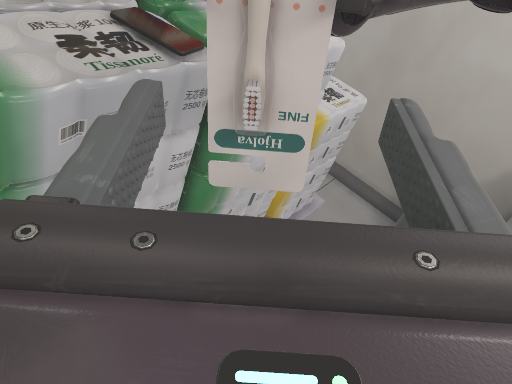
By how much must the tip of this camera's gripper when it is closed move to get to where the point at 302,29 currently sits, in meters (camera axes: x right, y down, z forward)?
(0.014, -0.042, 0.023)

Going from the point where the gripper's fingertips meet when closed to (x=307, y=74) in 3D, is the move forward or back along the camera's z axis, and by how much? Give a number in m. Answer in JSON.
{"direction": "forward", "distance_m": 0.037}

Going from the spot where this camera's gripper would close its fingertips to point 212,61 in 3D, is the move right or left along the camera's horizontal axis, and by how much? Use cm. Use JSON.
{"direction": "left", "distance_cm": 2.8}

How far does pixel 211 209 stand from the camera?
40.31 inches

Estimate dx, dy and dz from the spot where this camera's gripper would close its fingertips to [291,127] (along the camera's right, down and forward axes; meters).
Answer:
(0.011, -0.003, 0.055)

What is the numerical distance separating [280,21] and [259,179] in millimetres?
89

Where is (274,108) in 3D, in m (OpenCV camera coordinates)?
(0.009, -0.043, 0.209)

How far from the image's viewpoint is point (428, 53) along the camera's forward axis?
1889 mm

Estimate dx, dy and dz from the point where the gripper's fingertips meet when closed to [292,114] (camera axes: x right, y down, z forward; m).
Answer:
(0.012, -0.009, 0.050)

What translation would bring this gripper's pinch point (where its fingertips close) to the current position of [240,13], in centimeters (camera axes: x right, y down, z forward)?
(-1.4, -4.8, 2.0)

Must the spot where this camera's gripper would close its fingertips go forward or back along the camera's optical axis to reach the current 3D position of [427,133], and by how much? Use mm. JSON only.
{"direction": "back", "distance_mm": 26}

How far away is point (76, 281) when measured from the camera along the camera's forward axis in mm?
65

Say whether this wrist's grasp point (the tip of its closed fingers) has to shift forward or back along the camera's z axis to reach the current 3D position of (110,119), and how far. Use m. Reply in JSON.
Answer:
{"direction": "back", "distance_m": 0.033}

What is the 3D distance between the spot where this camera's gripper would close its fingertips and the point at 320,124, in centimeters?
115.3

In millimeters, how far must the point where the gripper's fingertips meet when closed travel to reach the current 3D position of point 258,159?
877

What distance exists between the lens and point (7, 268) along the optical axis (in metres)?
0.066

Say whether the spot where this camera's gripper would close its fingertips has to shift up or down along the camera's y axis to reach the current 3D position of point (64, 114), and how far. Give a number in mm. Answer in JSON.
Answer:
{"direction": "up", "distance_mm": 65}

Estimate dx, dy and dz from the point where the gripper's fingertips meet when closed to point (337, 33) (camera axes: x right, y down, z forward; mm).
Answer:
(71, -121, 234)

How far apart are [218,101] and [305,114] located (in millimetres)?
45
